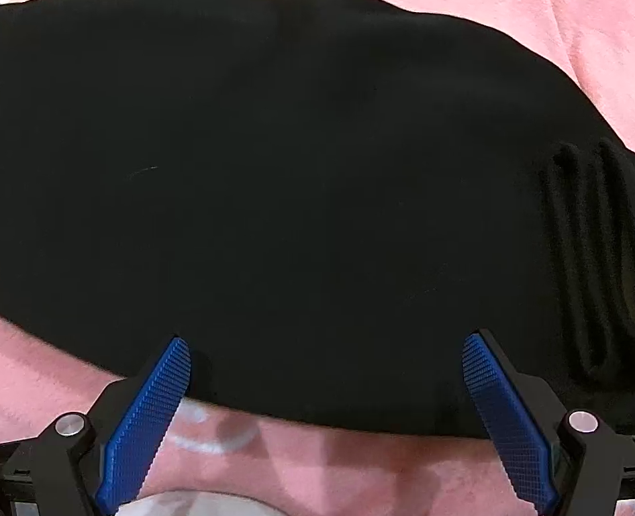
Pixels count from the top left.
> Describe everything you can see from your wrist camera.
A large piece of black fabric lies over a soft pink cloth, with a bunched, folded part of black fabric at the right edge. Two black gripper fingers with blue textured pads reach in from the bottom corners. A white patch and some pale markings show on the pink cloth near the bottom.
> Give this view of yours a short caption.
Gripper over black fabric on pink cloth
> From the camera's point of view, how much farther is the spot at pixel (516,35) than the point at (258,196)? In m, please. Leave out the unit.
0.149
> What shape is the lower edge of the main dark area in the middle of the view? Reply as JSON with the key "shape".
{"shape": "curved"}
